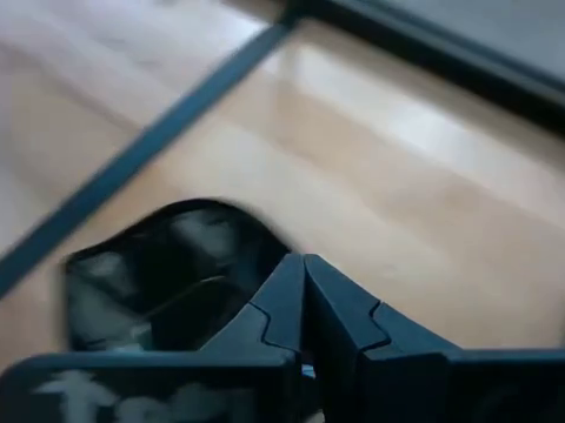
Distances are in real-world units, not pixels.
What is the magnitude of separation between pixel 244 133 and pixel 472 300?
0.436ft

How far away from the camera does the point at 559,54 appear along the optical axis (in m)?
0.224

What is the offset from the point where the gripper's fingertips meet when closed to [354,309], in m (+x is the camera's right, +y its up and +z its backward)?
(0.006, 0.000, 0.036)

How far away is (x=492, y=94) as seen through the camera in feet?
0.686

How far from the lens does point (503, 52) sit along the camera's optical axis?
20.7cm

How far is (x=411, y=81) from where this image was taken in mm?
220

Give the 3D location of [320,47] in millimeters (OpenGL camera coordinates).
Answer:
(23, 99, -232)

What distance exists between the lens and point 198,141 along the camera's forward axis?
198mm

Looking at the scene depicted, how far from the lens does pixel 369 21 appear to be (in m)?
0.221

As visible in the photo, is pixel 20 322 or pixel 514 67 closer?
pixel 20 322

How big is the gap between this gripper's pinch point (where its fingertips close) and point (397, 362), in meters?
0.060

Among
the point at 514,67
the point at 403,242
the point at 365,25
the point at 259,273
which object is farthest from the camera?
the point at 365,25

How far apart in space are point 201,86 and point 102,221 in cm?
9.3

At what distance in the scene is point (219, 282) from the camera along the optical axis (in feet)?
0.492

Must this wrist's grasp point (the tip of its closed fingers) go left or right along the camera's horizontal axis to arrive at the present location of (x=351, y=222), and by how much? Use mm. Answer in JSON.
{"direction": "right", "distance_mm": 24}

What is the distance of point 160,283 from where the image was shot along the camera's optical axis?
149 millimetres

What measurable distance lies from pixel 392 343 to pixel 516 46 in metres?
0.240

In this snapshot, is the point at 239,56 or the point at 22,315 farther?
the point at 239,56

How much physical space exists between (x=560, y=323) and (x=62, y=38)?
30.2 cm

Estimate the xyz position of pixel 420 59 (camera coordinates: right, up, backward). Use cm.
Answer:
(7.9, 8.7, -22.0)

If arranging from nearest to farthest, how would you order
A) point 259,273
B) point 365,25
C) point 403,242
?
point 259,273, point 403,242, point 365,25

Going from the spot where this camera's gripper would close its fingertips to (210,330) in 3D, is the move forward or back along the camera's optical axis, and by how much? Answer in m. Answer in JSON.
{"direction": "forward", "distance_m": 0.036}

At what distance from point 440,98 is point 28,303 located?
0.745 feet

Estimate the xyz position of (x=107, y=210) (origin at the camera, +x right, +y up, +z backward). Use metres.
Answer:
(-0.082, 0.000, -0.179)

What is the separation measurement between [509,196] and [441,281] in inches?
2.31

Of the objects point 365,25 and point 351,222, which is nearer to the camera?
point 351,222

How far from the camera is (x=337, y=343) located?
0.073 m
